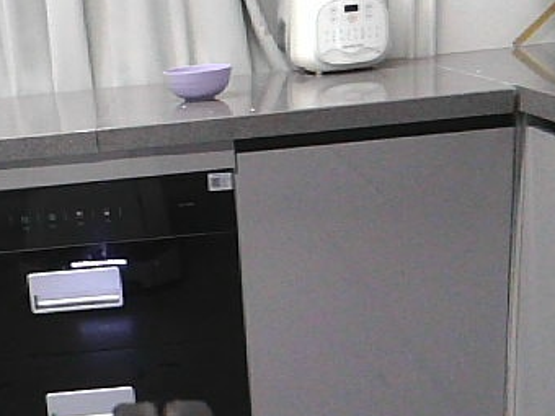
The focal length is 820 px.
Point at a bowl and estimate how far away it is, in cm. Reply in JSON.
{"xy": [193, 82], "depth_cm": 154.0}
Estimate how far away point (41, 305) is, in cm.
147.5
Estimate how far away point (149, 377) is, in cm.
152.3
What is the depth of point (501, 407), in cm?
154.0
